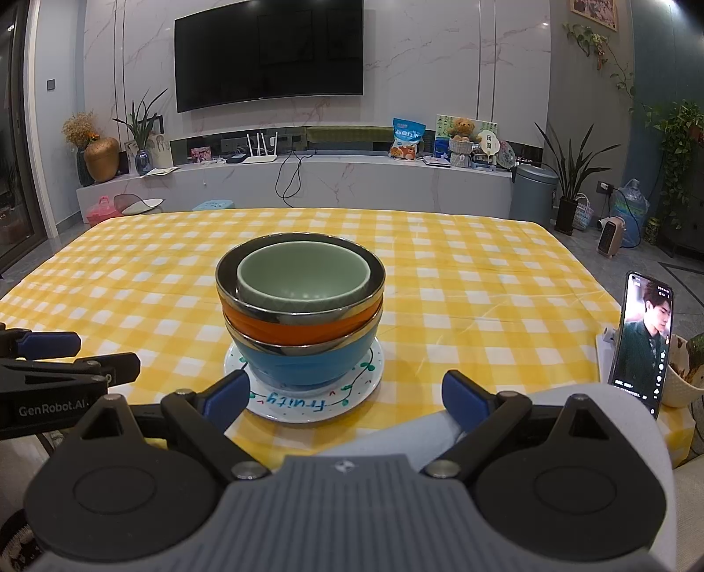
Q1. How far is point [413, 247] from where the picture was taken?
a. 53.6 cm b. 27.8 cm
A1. a

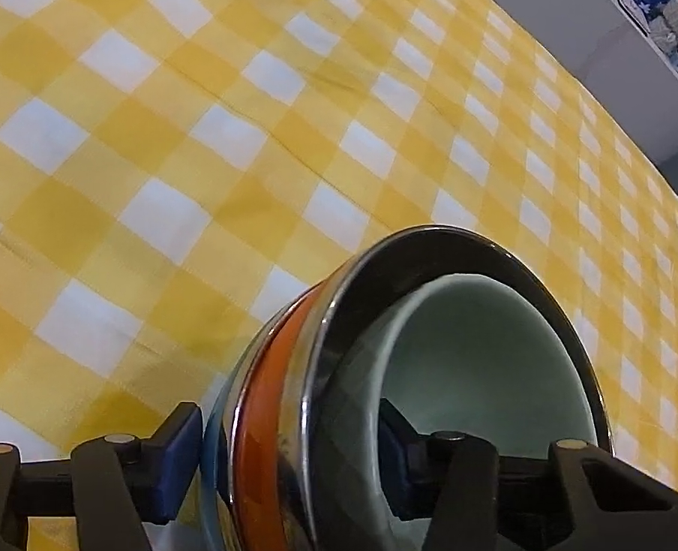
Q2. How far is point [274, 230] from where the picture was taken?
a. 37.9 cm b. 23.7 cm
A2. b

